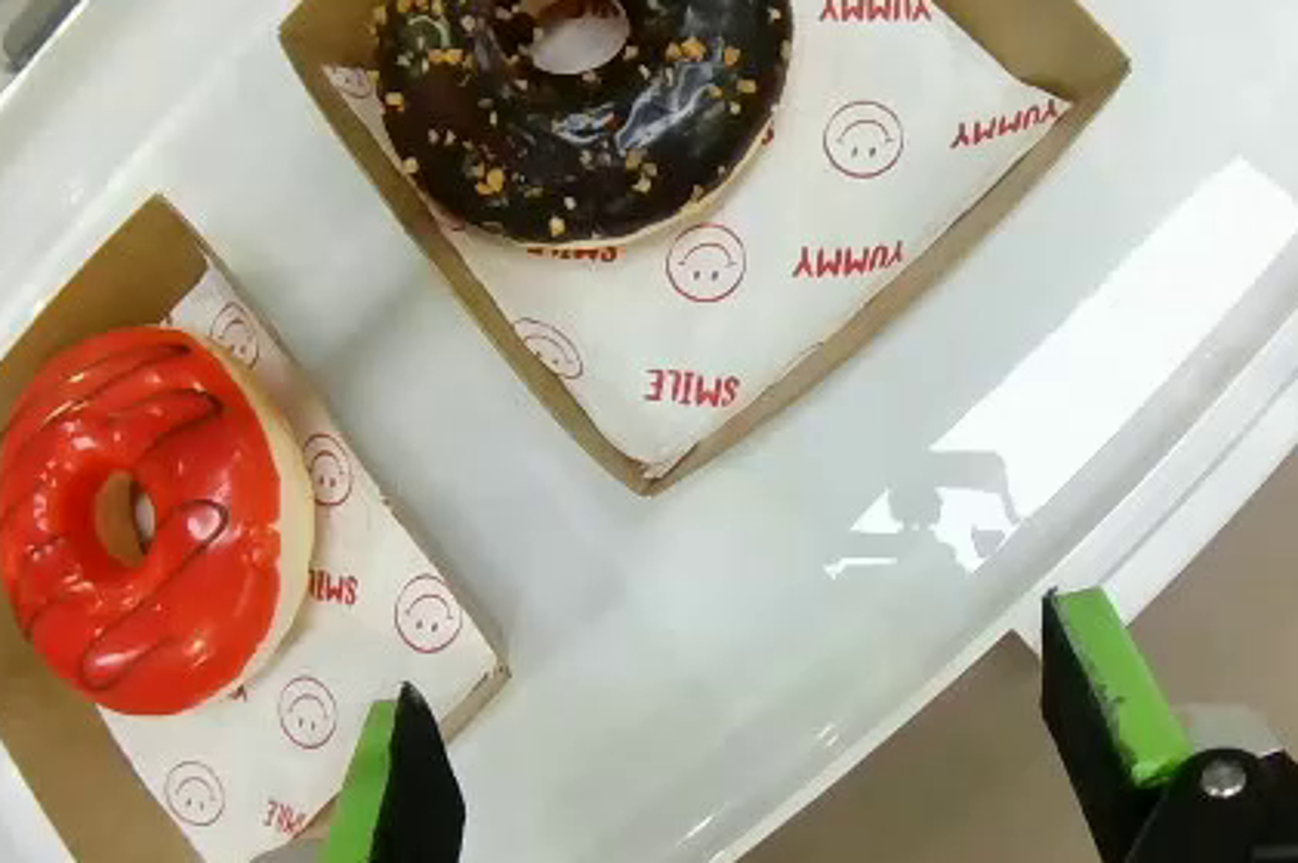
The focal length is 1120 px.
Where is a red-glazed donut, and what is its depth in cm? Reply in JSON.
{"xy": [143, 405], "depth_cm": 23.9}
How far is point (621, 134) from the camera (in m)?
0.23
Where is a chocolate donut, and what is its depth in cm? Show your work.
Position in the image: (541, 158)
Edges: (381, 65), (789, 21)
Size in the image = sqrt((789 - 381)**2 + (65 - 21)**2) = 410 px
Real size ~ 8.7 cm
Distance from the camera = focal length * real size / size in the image = 1120 * 8.7 / 410 = 23.8 cm
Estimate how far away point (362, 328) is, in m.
0.26
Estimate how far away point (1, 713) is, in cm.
24.8
